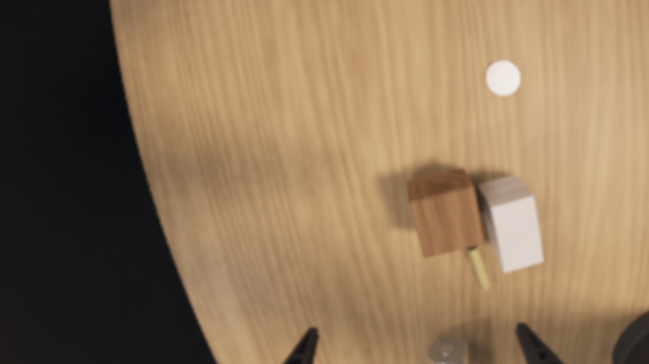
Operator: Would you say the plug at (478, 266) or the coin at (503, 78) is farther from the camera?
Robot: Probably the plug.
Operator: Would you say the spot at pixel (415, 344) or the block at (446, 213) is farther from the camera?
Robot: Probably the spot at pixel (415, 344).
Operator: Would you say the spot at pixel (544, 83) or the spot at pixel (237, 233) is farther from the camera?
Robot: Probably the spot at pixel (237, 233).
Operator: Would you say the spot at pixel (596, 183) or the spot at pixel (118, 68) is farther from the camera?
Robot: Probably the spot at pixel (118, 68).
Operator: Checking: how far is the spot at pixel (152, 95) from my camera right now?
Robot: Maybe 10.7 inches.
